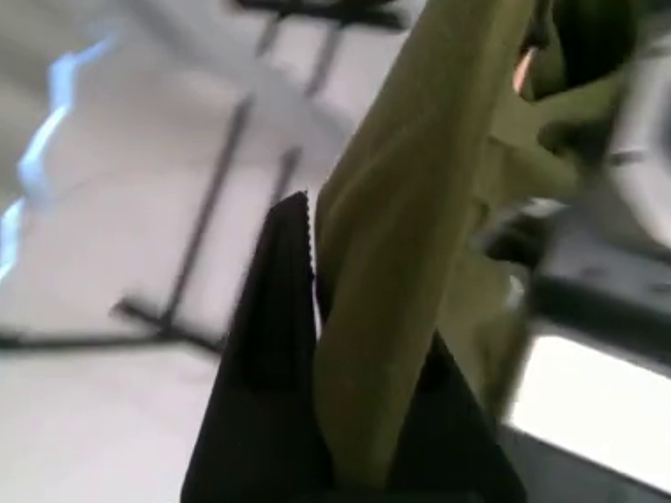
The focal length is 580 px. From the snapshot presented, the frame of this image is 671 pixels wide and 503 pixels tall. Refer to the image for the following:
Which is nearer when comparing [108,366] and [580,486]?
[580,486]

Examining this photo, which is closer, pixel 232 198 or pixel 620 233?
pixel 620 233

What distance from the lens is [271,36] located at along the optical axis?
47.61 inches

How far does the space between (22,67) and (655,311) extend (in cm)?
135.6

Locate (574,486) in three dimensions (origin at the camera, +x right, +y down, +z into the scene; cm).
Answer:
(11.4, 11.3, 29.5)

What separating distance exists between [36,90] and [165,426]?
0.841m

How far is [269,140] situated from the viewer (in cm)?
117.9

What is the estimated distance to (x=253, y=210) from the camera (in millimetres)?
1166

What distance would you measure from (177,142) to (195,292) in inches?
13.52

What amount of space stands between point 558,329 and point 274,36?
1059 millimetres

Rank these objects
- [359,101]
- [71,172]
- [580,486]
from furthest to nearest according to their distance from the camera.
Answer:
[71,172]
[359,101]
[580,486]

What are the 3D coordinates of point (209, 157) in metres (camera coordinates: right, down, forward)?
(-0.274, -0.203, 1.216)

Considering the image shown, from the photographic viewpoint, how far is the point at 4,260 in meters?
1.334

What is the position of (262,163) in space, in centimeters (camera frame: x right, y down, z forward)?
(-15.3, -18.3, 117.4)

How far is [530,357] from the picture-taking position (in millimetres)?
305

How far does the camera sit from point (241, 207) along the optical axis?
1175mm

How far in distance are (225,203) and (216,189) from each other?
4.0cm

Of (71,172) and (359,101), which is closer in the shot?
(359,101)

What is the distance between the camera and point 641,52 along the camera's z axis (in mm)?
324

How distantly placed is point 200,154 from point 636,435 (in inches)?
42.24

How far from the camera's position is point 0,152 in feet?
4.115

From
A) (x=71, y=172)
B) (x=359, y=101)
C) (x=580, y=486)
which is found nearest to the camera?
(x=580, y=486)

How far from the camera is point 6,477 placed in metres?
1.243
